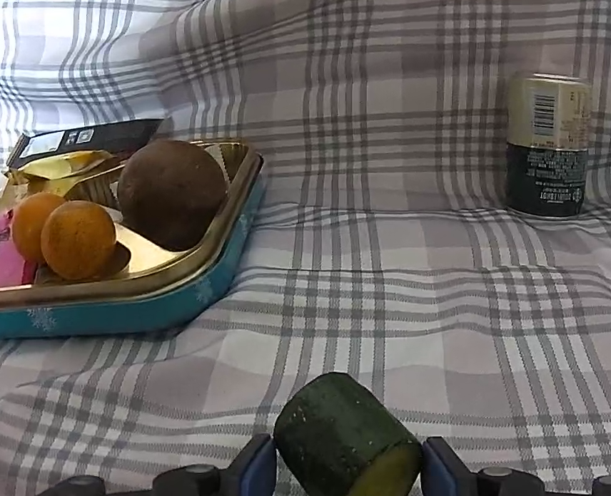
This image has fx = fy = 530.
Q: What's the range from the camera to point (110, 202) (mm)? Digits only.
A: 317
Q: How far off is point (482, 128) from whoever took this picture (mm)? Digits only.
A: 352
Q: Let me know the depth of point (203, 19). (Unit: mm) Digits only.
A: 339
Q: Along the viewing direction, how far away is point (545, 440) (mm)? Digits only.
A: 170
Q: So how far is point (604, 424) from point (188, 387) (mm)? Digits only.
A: 167
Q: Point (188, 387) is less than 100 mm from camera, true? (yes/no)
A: No.
